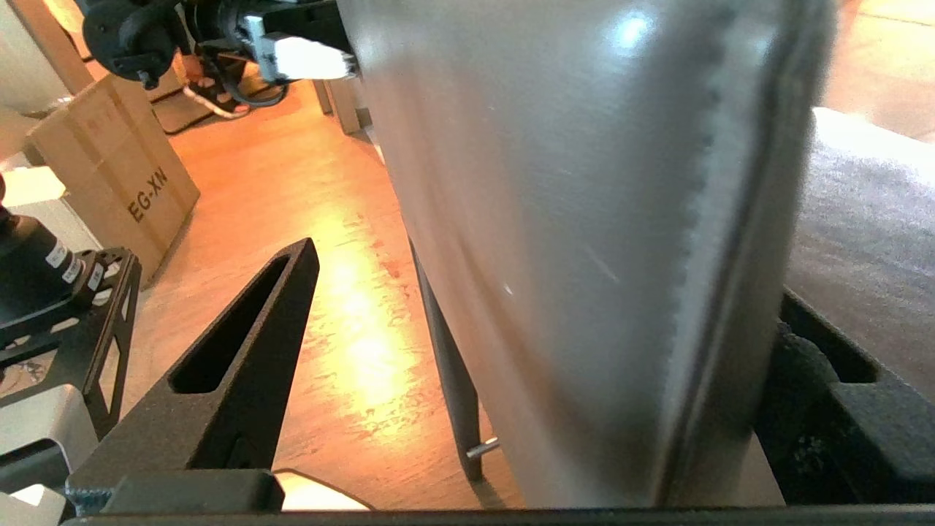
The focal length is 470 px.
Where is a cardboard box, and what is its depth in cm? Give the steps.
Location: (110, 160)
Opposite edges: (69, 103), (180, 238)
Apparent size = sqrt((180 - 69)^2 + (238 - 103)^2) = 175 px
Physical size: about 46.0 cm
Depth = focal length * physical size / apparent size = 470 * 46.0 / 175 = 123.5 cm
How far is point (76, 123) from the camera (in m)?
1.103
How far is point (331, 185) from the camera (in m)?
1.594
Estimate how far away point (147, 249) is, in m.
1.294
